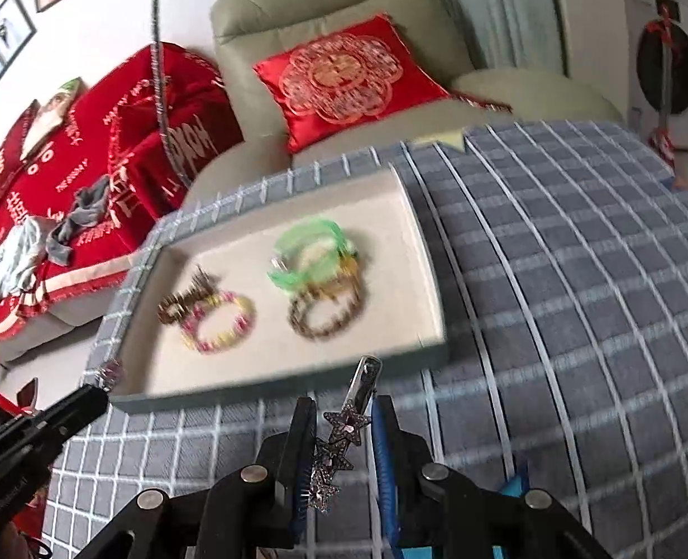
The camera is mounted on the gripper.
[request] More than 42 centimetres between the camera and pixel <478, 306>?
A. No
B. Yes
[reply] A
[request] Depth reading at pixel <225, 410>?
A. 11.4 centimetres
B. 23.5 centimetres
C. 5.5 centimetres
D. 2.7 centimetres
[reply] B
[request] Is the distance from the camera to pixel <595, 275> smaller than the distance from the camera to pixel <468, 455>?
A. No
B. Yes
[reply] A
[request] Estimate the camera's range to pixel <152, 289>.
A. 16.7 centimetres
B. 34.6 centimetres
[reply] B
